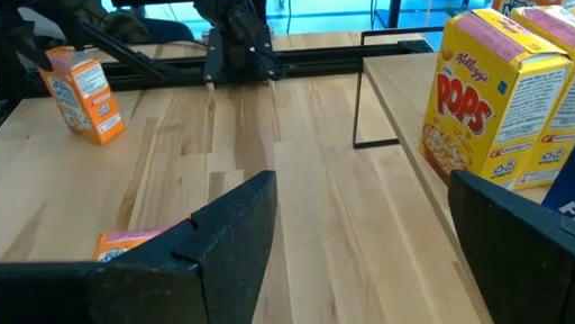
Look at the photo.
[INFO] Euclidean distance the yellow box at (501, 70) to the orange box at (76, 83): 497 millimetres.
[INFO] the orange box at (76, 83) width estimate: 76 millimetres.
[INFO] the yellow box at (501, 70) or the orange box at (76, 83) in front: The yellow box.
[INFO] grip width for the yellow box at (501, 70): 79 millimetres.
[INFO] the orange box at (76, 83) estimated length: 138 millimetres.
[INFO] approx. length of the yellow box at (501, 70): 124 millimetres.
